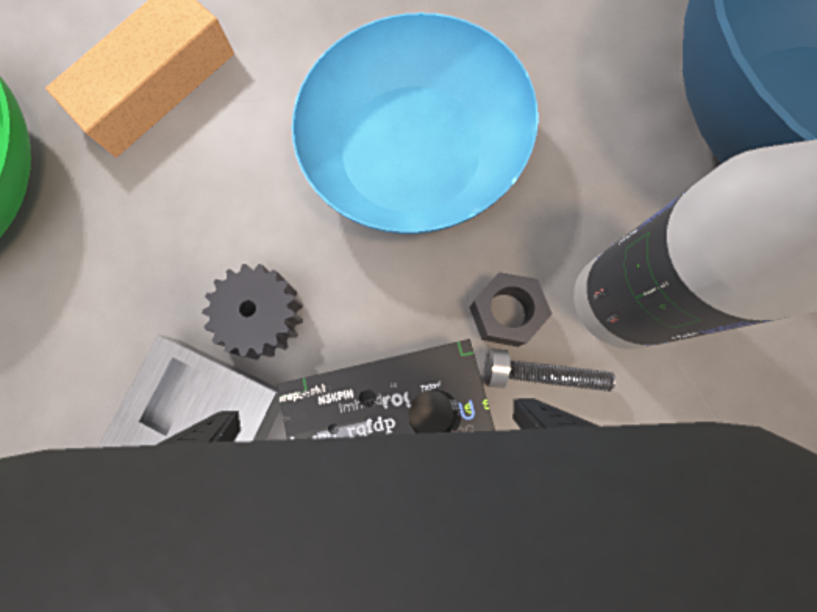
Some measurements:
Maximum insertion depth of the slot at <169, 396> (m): 0.01 m
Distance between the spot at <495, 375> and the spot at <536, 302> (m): 0.04 m
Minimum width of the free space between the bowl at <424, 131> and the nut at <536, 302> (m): 0.03 m
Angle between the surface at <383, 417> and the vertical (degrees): 90°
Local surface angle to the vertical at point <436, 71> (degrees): 54°
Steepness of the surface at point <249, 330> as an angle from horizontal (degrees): 0°
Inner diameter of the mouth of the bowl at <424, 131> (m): 0.12 m
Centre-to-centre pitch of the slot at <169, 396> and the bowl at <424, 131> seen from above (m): 0.18 m
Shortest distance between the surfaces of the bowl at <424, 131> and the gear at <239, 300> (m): 0.04 m
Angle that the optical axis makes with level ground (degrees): 77°
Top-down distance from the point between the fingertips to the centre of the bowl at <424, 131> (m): 0.14 m
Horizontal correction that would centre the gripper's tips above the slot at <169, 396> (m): 0.11 m
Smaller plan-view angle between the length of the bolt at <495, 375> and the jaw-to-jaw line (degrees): 10°
